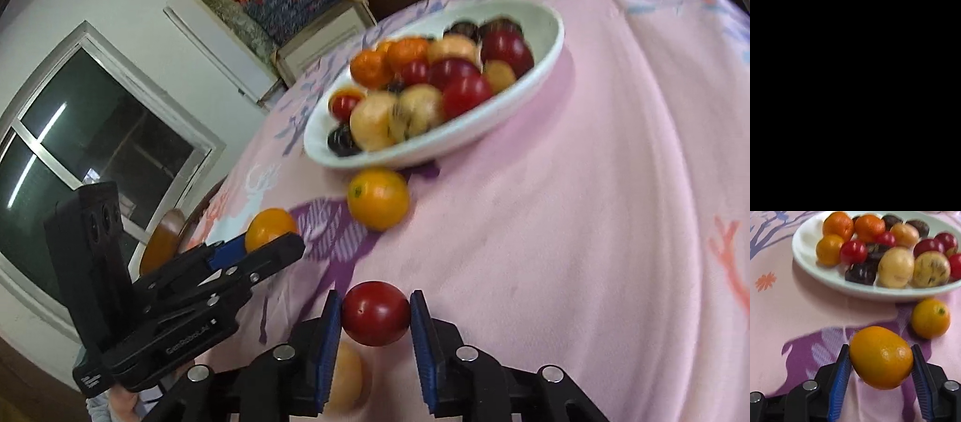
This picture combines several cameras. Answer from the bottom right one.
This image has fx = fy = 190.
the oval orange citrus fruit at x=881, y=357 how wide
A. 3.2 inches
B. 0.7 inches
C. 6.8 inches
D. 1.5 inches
D. 1.5 inches
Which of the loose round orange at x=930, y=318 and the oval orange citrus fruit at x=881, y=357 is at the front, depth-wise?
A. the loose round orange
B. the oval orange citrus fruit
B. the oval orange citrus fruit
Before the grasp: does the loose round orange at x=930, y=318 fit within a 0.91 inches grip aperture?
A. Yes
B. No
B. No
